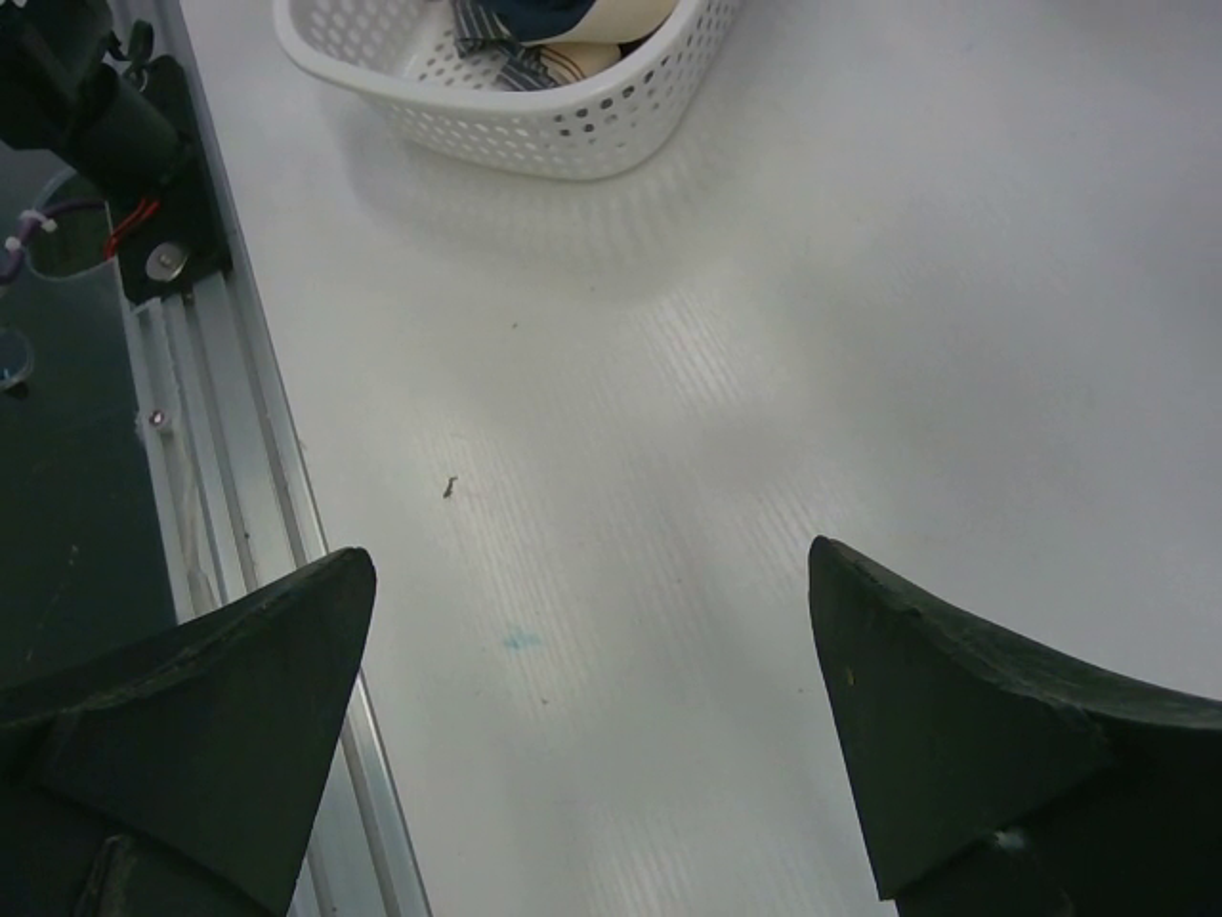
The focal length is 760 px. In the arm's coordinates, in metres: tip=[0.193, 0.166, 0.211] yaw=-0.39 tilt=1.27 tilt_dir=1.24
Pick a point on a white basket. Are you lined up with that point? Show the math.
White basket: pixel (384, 48)
Spot straight below the gripper: (697, 675)
Gap right in the image ≈ -0.169 m
Gap up in the image ≈ 0.375 m
Image right, in the arm's axes = (cos(yaw), sin(yaw)) = (cos(-0.39), sin(-0.39)) = (0.925, -0.380)
Image up, in the arm's axes = (-sin(yaw), cos(yaw)) = (0.380, 0.925)
Move = gap right × image right + gap up × image up = -0.169 × (0.925, -0.380) + 0.375 × (0.380, 0.925) = (-0.014, 0.411) m
Goal = tip + move = (0.193, 0.166) + (-0.014, 0.411) = (0.179, 0.577) m
Length of the move = √((-0.014)² + 0.411²) = 0.411 m
Lined up (within 0.02 m)? 0.411 ≥ 0.02, so no
